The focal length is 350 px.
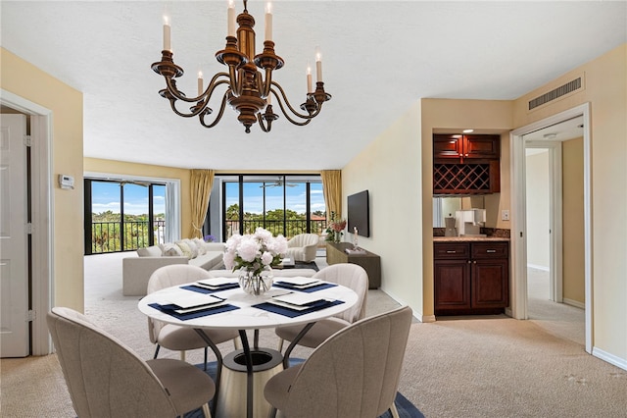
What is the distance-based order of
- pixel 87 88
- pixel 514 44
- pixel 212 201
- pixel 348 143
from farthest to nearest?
pixel 212 201, pixel 348 143, pixel 87 88, pixel 514 44

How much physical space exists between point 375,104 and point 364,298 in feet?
7.81

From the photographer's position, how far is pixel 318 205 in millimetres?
9914

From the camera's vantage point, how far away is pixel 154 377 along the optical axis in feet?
4.07

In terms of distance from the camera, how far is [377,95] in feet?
11.7

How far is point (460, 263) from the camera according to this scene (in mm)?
3793

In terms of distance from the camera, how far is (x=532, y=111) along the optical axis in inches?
139

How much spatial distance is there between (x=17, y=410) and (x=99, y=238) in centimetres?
821

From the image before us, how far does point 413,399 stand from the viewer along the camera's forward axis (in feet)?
7.02

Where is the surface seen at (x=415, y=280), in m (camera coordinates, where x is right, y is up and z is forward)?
(1.13, -0.79, 3.82)

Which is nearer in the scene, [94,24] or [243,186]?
[94,24]

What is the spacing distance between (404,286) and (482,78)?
7.96 feet

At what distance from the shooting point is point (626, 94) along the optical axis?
254cm

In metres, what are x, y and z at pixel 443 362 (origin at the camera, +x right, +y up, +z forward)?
(1.00, -1.19, 2.67)

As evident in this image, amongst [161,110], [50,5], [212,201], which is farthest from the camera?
[212,201]

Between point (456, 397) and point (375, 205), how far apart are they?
12.4 feet

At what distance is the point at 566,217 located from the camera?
4.39 m

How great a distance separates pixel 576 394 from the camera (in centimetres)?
219

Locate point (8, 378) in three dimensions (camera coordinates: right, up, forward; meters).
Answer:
(-2.18, -1.21, 2.46)

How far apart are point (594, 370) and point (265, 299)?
2.51 meters

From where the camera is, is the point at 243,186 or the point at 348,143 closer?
the point at 348,143

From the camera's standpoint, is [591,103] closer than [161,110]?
Yes

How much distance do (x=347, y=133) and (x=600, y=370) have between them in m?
3.89
